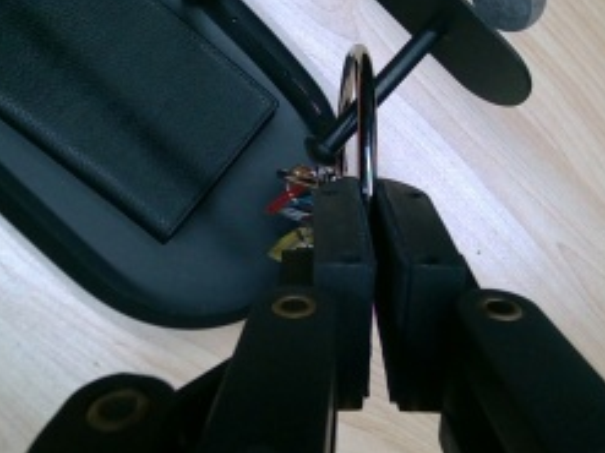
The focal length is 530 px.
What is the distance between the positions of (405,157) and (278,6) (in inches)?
4.43

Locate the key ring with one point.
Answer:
(361, 113)

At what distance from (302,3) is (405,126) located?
3.58 inches

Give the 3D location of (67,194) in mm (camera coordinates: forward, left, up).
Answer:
(283, 123, 17)

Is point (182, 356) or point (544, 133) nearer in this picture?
point (182, 356)

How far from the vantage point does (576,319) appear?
325 mm

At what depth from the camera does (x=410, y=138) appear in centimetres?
30.7

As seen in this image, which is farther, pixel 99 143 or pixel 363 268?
pixel 99 143

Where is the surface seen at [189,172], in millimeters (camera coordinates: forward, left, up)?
(277, 58, 28)

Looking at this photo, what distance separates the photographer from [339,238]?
0.088 metres

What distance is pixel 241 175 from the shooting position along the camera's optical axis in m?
0.294

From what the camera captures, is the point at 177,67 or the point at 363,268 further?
the point at 177,67

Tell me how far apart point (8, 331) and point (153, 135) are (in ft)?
0.416

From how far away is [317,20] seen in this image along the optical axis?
0.978 ft

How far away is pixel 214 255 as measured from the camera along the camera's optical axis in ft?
0.963

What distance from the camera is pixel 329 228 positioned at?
9.1cm

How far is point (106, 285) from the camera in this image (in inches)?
11.34

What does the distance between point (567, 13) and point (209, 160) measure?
23.6cm
